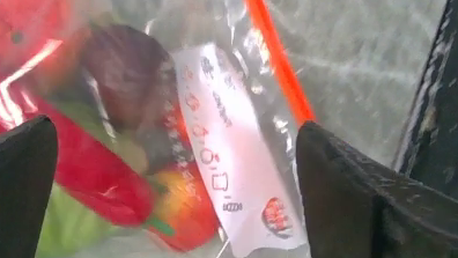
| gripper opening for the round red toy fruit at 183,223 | 1.5 inches |
